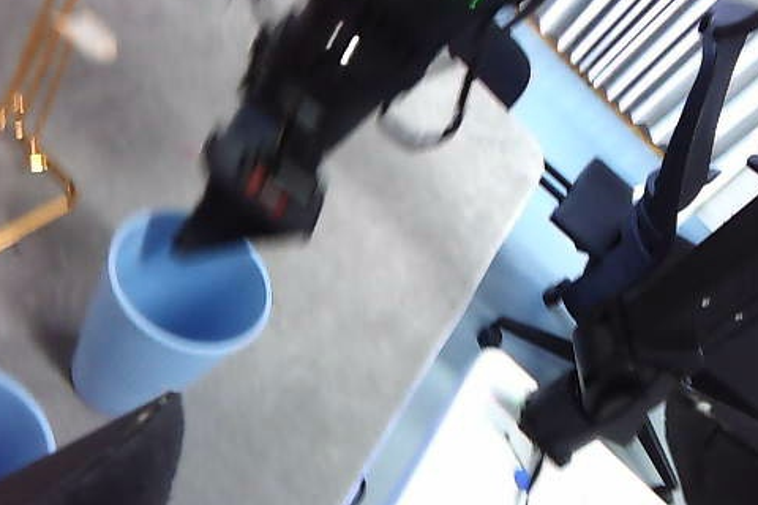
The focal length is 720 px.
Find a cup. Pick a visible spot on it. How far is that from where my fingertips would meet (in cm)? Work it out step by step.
Where the fingertips would meet: pixel (424, 412), depth ≈ 13.3 cm
Cup: pixel (168, 316), depth ≈ 41.8 cm
Forward = object depth - fingertip depth = 41.8 - 13.3 = 28.5 cm
Right of the fingertips ≈ -14.9 cm
Down from the fingertips ≈ 0.2 cm
Straight-line distance = sqrt(forward^2 + right^2 + down^2) = sqrt(28.5^2 + (-14.9)^2 + 0.2^2) = 32.2 cm
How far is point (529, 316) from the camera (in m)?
2.15
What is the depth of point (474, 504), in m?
0.54
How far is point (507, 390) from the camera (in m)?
0.63
